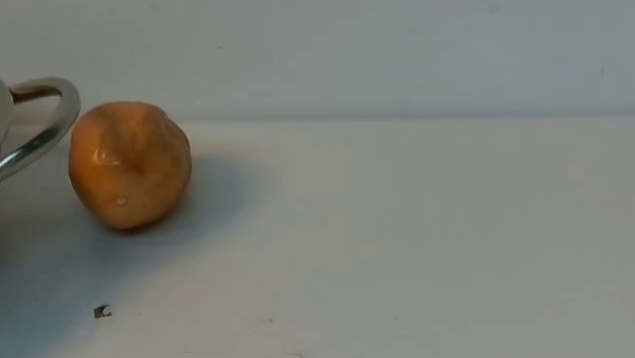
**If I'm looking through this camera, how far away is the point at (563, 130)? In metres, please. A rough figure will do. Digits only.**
0.55

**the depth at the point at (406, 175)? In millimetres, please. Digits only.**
524

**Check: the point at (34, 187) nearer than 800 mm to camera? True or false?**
True.

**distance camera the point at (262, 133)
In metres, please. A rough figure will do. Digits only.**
0.59

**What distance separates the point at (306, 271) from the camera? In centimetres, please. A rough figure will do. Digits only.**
45

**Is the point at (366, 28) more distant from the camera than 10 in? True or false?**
True.

